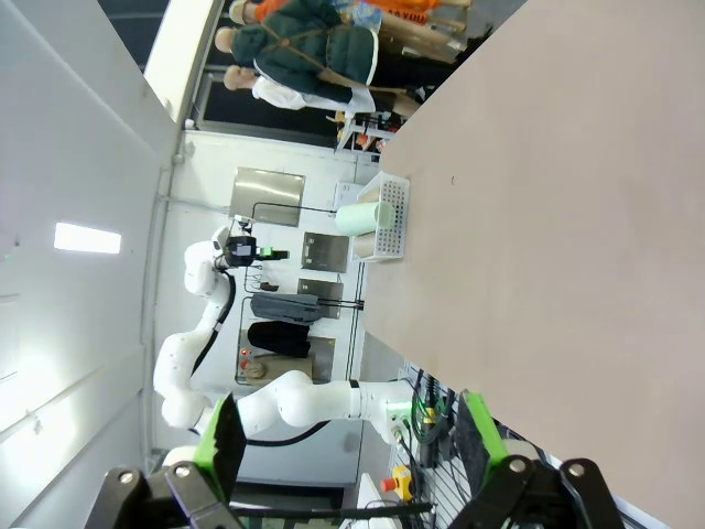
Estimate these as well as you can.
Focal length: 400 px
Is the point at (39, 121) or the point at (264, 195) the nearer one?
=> the point at (39, 121)
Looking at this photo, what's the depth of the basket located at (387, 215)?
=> 0.89 meters
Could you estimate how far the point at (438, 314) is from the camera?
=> 0.70 meters
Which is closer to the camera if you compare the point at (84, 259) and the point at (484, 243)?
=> the point at (484, 243)
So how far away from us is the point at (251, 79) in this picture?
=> 2.29 meters
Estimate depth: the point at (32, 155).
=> 1.49 meters
